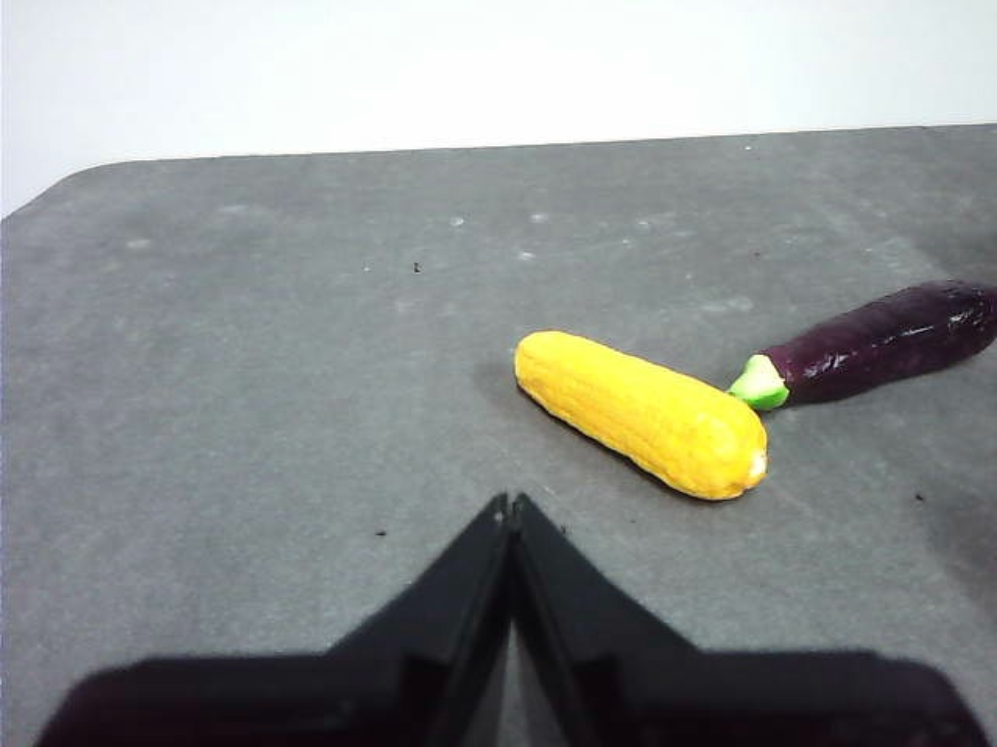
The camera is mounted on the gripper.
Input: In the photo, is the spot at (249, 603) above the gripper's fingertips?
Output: No.
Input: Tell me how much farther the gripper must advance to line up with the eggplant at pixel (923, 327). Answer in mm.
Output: Close to 214 millimetres.
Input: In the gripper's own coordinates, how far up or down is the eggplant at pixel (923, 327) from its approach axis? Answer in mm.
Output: Shift 27 millimetres down.
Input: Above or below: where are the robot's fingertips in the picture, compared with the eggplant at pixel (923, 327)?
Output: The robot's fingertips appear below the eggplant at pixel (923, 327) in the picture.
